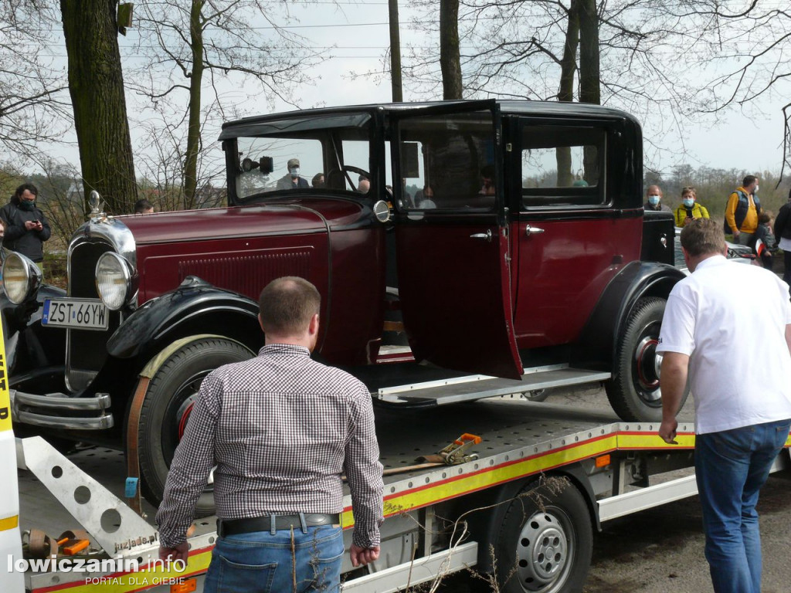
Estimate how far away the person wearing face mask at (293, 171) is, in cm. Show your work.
Edge pixels: (276, 186), (309, 186)
True size ~ 20.3 cm
Size in the image = 309 - 276 = 33 px
Focal length ~ 850 px
Distance = focal length * true size / size in the image = 850 * 20.3 / 33 = 522.9 cm
